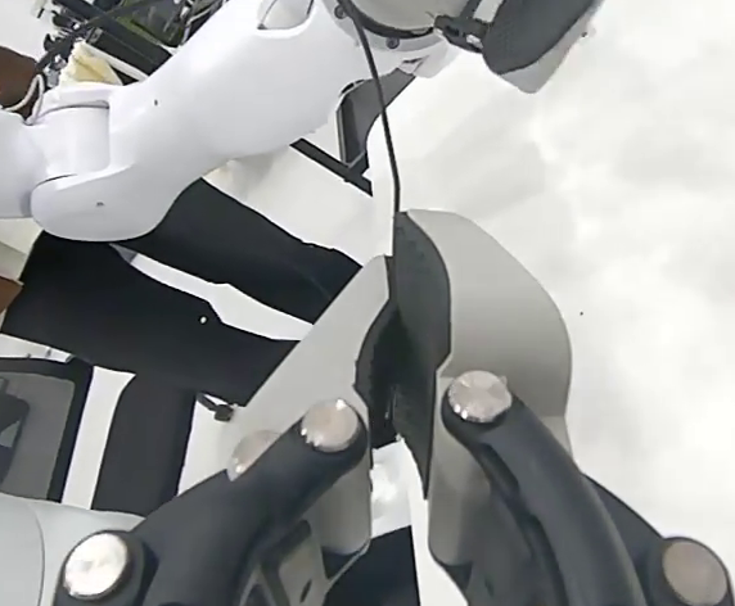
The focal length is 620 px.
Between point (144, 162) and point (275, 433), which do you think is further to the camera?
point (144, 162)

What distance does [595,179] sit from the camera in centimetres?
37.8

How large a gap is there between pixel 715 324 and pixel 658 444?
0.063 m

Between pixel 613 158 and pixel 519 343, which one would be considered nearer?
pixel 519 343

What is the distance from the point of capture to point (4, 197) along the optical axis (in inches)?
19.24

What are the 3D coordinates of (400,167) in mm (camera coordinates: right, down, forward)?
(29, -119, 572)

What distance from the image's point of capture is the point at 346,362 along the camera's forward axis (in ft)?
0.323

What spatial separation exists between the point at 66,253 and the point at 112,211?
0.458 meters

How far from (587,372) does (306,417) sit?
27.8 centimetres

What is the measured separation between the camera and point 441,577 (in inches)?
14.13

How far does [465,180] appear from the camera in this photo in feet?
1.591

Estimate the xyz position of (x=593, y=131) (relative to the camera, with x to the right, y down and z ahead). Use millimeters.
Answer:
(150, -109, 395)

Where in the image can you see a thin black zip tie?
(384, 118)

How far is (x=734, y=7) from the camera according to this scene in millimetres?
333

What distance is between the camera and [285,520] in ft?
0.265

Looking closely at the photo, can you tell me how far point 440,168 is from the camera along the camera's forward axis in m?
0.522

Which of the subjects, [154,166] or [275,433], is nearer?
[275,433]

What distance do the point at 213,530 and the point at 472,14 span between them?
157 millimetres
